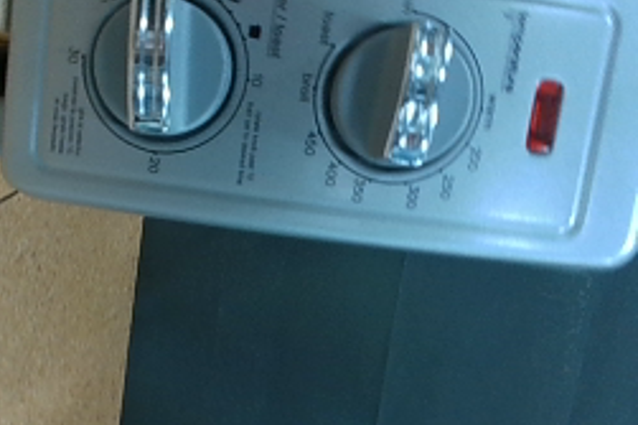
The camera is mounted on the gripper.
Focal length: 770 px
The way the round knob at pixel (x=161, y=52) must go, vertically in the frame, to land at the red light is down.
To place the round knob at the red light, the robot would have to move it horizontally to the right in the image.
